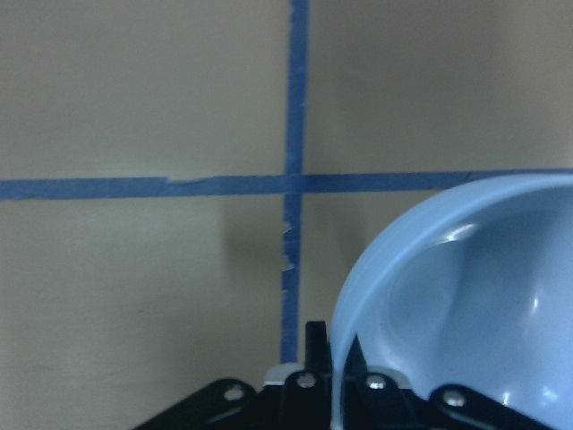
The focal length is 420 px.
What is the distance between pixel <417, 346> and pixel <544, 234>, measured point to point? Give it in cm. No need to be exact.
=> 7cm
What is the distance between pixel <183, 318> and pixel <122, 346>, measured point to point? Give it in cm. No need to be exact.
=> 4cm
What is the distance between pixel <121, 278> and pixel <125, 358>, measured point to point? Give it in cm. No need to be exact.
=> 5cm
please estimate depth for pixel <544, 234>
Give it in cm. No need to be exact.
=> 18cm
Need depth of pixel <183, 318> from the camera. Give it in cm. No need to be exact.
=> 23cm
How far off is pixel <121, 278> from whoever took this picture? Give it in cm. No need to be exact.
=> 22cm
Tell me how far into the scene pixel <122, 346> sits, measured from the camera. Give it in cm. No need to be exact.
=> 22cm
